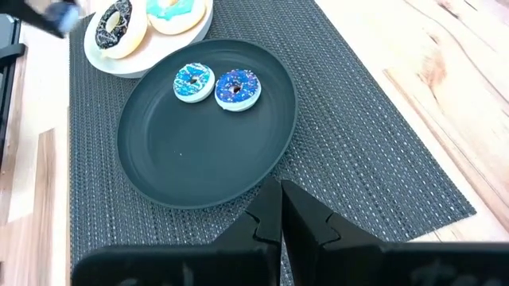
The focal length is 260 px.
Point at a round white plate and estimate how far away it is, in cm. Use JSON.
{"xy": [160, 44], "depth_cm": 35.4}
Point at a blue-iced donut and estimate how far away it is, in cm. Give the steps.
Pixel: (237, 84)
Edges: (215, 90), (261, 90)
Size in pixels = 261 - 215 = 46 px
Actual size: about 4.8 cm
Distance = focal length * actual size / size in pixels = 260 * 4.8 / 46 = 27.1 cm
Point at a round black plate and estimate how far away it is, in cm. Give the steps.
Pixel: (200, 151)
Edges: (124, 173), (288, 75)
Size in pixels = sqrt((288 - 124)^2 + (173 - 75)^2) = 191 px
Actual size: about 19.1 cm
Distance = focal length * actual size / size in pixels = 260 * 19.1 / 191 = 26.0 cm
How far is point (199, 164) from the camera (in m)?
0.263
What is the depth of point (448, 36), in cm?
26.8
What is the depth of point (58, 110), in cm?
35.6
